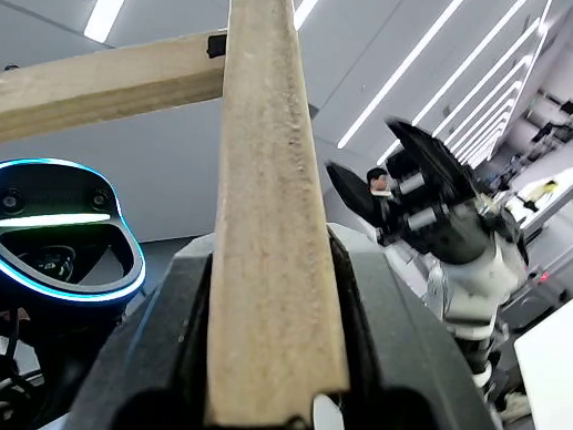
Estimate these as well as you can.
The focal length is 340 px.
Point column 238, row 116 lies at roughly 8.5 centimetres from the camera.
The vector from point column 238, row 116 to point column 403, row 191 has a length of 24.1 centimetres.
When point column 338, row 310 and point column 403, row 191 are compared by distance to the camera, the closer is point column 338, row 310.
Point column 456, row 422 lies at roughly 5.0 centimetres from the camera.
